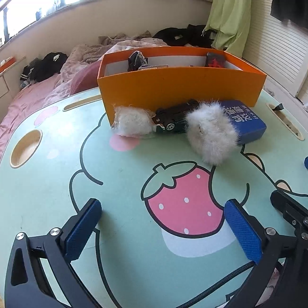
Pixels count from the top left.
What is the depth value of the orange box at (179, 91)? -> Approximately 15.4 cm.
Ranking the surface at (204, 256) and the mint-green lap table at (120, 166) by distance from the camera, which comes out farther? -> The mint-green lap table at (120, 166).
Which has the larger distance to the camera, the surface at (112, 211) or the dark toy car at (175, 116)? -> The dark toy car at (175, 116).
